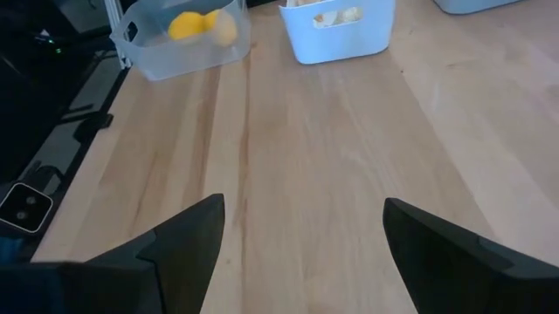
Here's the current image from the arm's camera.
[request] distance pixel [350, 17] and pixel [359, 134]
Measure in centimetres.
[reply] 14.3
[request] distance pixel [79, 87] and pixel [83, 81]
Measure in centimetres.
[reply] 2.0
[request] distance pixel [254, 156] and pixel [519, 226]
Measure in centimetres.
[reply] 22.8
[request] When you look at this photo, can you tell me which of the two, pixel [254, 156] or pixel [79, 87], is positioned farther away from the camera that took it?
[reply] pixel [79, 87]
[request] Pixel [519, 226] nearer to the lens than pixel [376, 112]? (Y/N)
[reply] Y
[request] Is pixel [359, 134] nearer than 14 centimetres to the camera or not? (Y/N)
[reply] N
